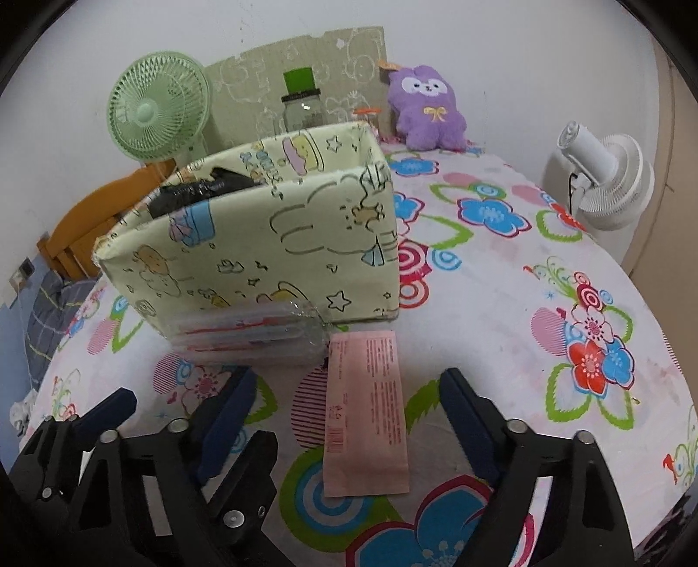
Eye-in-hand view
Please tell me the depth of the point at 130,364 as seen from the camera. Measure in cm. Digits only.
17.5

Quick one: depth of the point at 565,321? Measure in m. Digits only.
0.140

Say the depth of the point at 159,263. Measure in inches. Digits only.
5.0

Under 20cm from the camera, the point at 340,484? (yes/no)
Yes.

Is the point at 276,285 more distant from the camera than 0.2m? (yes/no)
No.

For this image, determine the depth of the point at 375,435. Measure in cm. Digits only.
11.5

